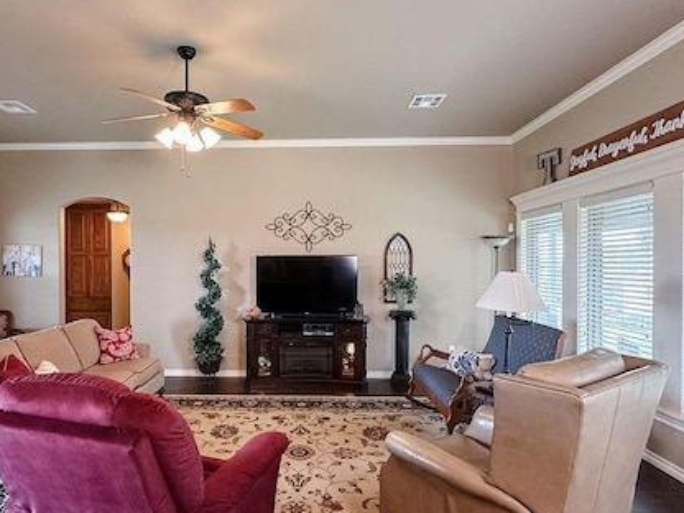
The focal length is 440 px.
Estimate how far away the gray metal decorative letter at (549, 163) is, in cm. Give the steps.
Edge pixels: (549, 149), (549, 184)
True size: about 36.3 cm
Size in pixels = 184 - 149 = 35 px
Distance from the camera = focal length * true size / size in pixels = 440 * 36.3 / 35 = 456.3 cm
